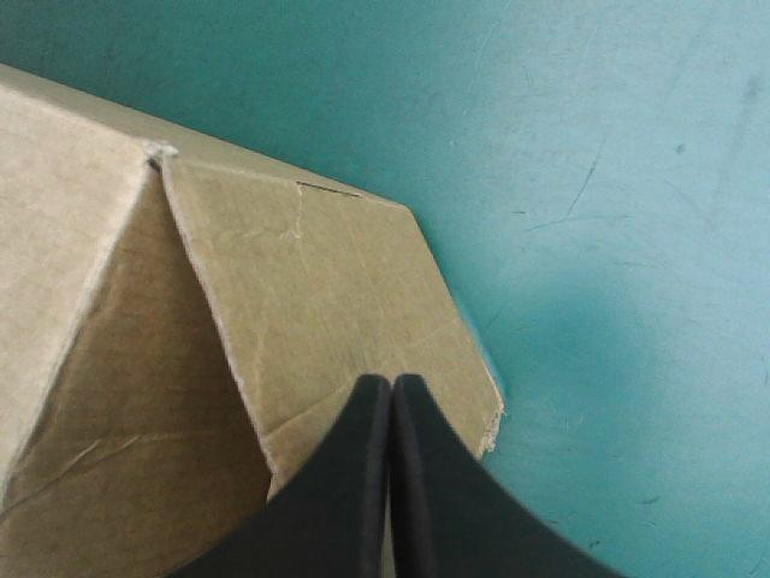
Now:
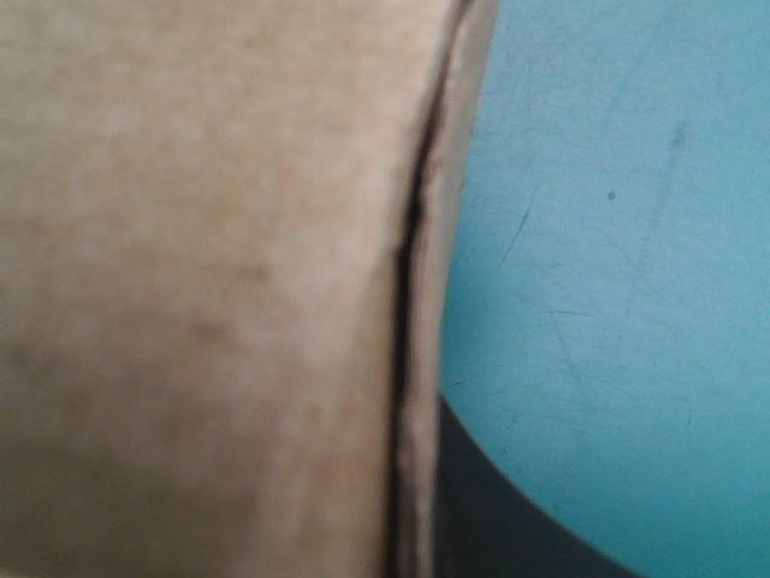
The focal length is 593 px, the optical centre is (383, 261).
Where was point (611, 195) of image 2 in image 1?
[680, 148]
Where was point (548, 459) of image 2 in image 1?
[610, 411]
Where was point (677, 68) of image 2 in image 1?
[749, 22]
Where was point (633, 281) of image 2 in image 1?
[703, 232]
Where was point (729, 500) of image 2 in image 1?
out of view
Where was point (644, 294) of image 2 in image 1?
[715, 246]
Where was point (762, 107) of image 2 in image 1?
out of view
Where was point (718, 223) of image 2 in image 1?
out of view
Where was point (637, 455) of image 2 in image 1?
[707, 414]
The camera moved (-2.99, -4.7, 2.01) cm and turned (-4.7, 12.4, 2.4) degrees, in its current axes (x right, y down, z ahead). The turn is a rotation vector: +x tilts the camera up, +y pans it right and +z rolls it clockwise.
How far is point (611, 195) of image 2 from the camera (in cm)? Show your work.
Same point in image 1: (680, 148)
Lens distortion: small
Corrected for the turn = (680, 148) rotated by (4.7, -12.4, -2.4) degrees = (532, 98)
Parallax in y = 98 − 195 = -97 px
Pixels from centre = 98 − 261 = -163 px
Depth = (focal length × move down − pixels from centre × move ahead) / parallax = (593 × (-4.7) − (-163) × 2.01) / (-97) = (-2787.1 − (-327.63)) / (-97) = -2459.47 / (-97) = 25.4 cm
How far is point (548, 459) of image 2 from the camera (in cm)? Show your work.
Same point in image 1: (610, 411)
Lens distortion: small
Corrected for the turn = (610, 411) rotated by (4.7, -12.4, -2.4) degrees = (474, 347)
Parallax in y = 347 − 459 = -112 px
Pixels from centre = 347 − 261 = 86 px
Depth = (focal length × move down − pixels from centre × move ahead) / parallax = (593 × (-4.7) − 86 × 2.01) / (-112) = (-2787.1 − 172.86) / (-112) = -2959.96 / (-112) = 26.4 cm
